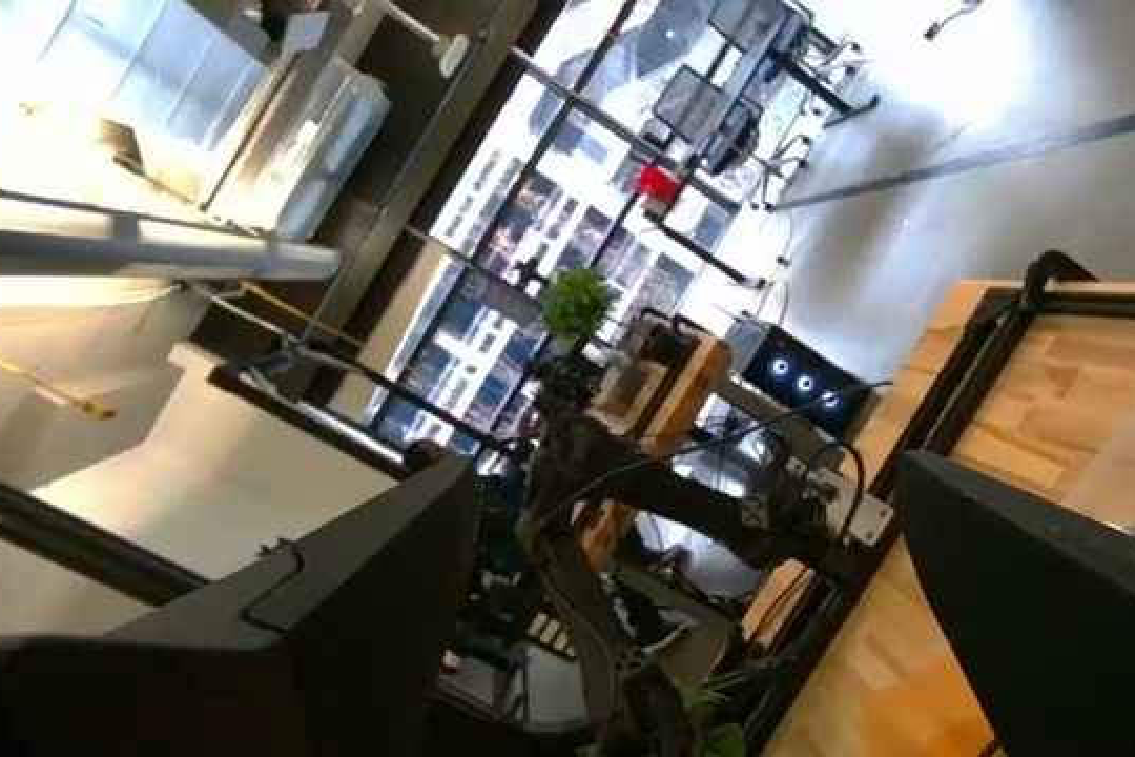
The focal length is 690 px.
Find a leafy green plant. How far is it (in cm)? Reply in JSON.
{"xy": [579, 303], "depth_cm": 189.1}
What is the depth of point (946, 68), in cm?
372.9
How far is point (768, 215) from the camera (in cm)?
473.3
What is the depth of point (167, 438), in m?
4.24
